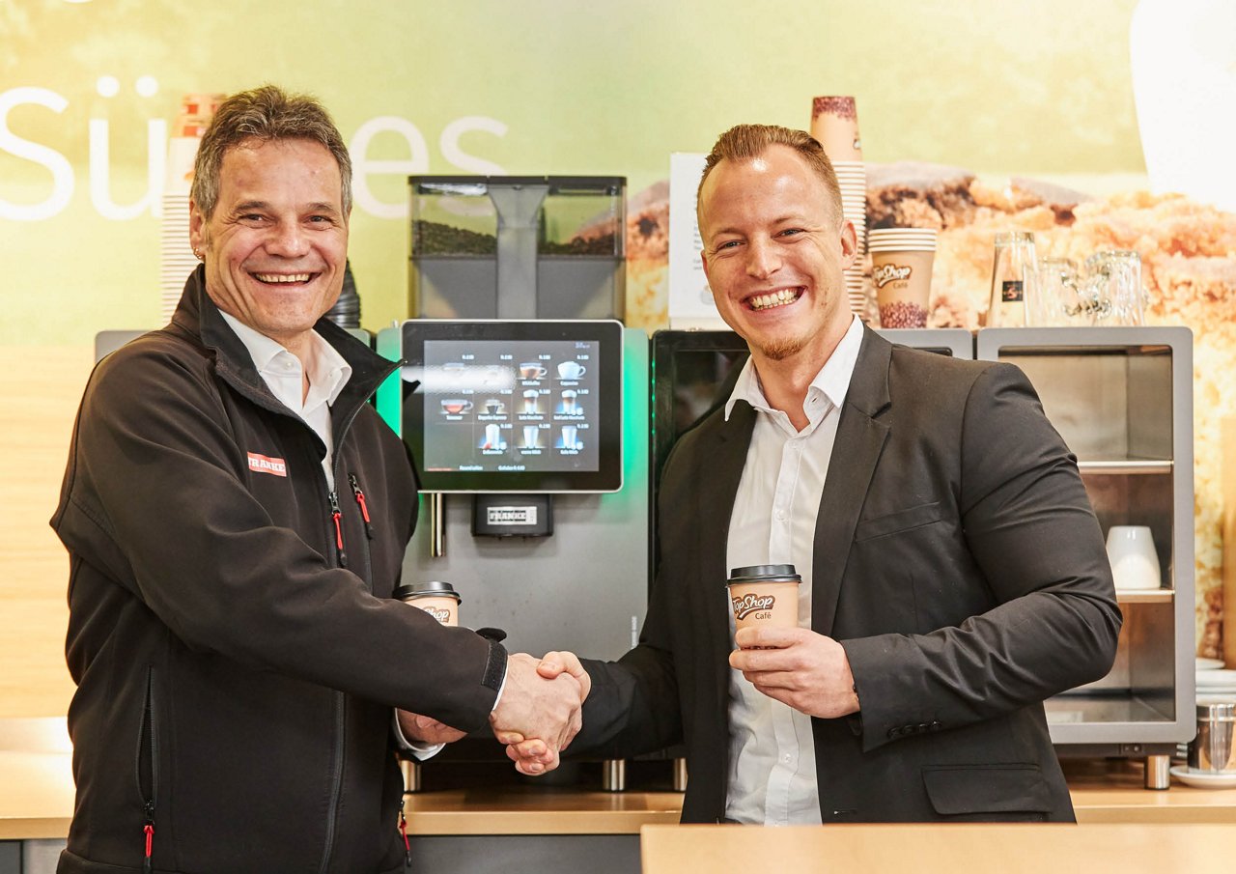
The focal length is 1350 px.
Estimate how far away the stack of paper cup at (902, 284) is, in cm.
299.4
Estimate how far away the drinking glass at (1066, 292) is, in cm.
303.7
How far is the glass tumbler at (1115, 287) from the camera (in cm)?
303.7
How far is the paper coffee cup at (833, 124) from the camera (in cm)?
303.1
